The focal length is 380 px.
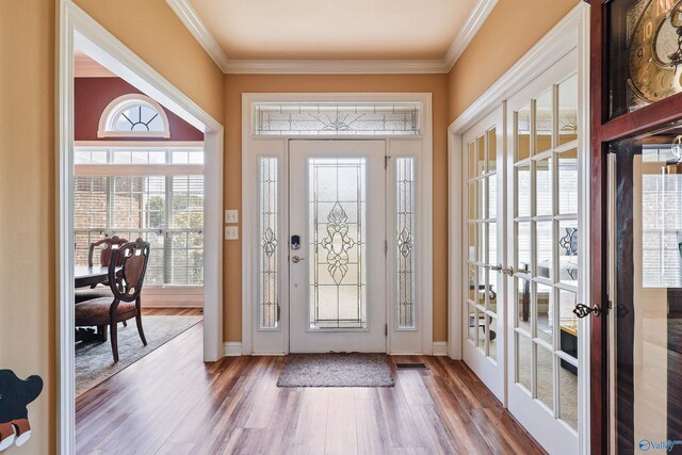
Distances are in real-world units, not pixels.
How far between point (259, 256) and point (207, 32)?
1914 mm

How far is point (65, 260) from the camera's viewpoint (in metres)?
1.55

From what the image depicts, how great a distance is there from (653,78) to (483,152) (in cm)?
176

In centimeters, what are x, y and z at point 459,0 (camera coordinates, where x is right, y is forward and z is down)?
(81, 256, -155)

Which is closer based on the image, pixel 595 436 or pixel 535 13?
pixel 595 436

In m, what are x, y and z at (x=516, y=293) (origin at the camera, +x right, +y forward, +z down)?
(1.08, 2.32, 0.41)

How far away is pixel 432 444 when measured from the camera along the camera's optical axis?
2.03 metres

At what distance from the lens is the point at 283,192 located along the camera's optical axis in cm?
350

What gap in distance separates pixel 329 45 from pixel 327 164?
3.32ft

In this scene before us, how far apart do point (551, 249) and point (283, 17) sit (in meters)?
2.38

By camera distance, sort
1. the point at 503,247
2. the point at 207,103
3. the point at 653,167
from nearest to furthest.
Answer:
the point at 653,167 < the point at 503,247 < the point at 207,103

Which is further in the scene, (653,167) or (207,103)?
(207,103)

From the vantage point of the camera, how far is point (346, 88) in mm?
3494

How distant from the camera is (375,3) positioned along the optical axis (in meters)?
2.59

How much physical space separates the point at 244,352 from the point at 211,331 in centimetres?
37

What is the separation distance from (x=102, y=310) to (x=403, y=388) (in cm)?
272

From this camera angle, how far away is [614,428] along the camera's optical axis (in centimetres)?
134

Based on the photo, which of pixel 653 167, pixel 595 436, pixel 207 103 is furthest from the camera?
pixel 207 103

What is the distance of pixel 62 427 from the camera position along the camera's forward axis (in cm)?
154

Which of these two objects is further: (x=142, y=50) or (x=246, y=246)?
(x=246, y=246)

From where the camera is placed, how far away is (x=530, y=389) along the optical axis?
216 centimetres

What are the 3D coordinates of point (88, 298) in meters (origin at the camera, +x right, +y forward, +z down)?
(-2.48, 3.69, 0.70)

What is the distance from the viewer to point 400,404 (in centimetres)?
251
